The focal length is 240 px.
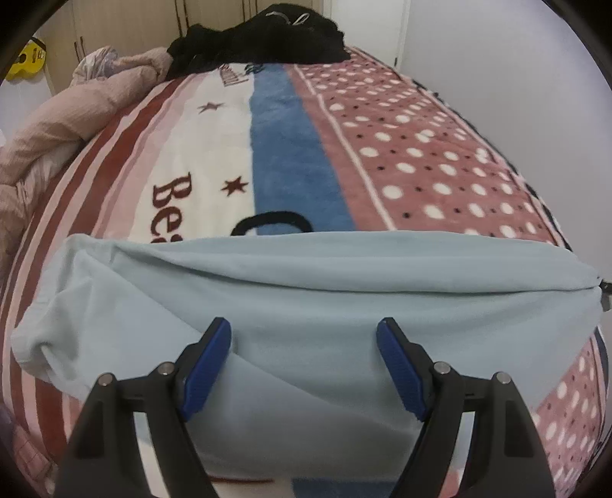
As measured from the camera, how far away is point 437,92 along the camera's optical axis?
1463 millimetres

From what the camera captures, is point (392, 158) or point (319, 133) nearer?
point (392, 158)

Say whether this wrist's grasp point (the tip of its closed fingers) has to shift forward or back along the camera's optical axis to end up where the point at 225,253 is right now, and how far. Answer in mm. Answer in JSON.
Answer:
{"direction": "forward", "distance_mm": 26}

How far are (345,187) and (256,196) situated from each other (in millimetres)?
81

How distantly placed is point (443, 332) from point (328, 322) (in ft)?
0.257

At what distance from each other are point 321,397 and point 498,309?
0.145m

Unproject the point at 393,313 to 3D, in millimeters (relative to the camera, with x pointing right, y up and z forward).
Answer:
(56, -35, 137)

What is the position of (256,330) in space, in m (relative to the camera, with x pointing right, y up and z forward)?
(-0.028, -0.043, 0.133)

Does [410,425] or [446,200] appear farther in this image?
[446,200]

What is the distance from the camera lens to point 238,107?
310mm

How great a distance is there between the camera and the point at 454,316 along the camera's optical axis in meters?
0.132

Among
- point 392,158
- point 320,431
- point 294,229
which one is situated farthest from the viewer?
point 392,158

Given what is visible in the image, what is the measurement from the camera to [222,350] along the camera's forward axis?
0.101 metres

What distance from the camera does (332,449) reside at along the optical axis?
0.092 metres

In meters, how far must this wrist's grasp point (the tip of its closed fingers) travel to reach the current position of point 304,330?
0.008

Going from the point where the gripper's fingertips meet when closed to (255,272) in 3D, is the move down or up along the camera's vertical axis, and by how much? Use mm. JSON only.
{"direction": "up", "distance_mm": 25}

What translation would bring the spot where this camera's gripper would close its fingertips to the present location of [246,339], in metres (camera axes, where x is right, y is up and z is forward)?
(-0.035, -0.014, 0.001)

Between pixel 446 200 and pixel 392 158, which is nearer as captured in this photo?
pixel 446 200

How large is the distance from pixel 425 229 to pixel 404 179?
0.204ft

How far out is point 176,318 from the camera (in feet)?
0.421

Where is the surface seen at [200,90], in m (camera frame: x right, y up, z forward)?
(-0.232, 0.373, 0.388)

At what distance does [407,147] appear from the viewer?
24.1cm

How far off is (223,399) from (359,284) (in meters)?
0.107

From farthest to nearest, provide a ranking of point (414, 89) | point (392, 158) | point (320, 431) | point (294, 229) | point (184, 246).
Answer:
1. point (414, 89)
2. point (392, 158)
3. point (294, 229)
4. point (184, 246)
5. point (320, 431)

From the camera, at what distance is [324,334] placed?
13.1 centimetres

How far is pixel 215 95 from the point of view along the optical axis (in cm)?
35.5

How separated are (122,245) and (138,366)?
0.370ft
